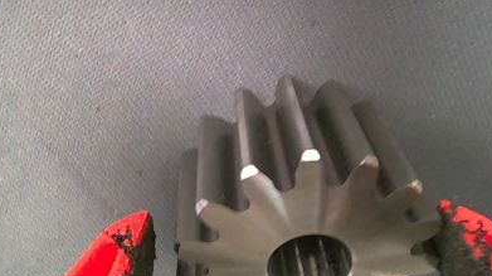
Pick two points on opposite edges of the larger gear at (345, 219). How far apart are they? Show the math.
Actual span ≈ 4.6 cm
Edges: (178, 204), (438, 228)
Span in pixels = √((438 - 178)² + (228 - 204)²) = 261 px
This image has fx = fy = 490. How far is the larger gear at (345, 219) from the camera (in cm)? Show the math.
Distance = focal length · actual span / span in pixels = 490 · 4.6 / 261 = 8.6 cm
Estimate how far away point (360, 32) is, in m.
0.10
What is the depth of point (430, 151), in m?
0.11
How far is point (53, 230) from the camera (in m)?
0.12
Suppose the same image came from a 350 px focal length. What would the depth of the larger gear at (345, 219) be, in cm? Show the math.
Distance = focal length · actual span / span in pixels = 350 · 4.6 / 261 = 6.2 cm
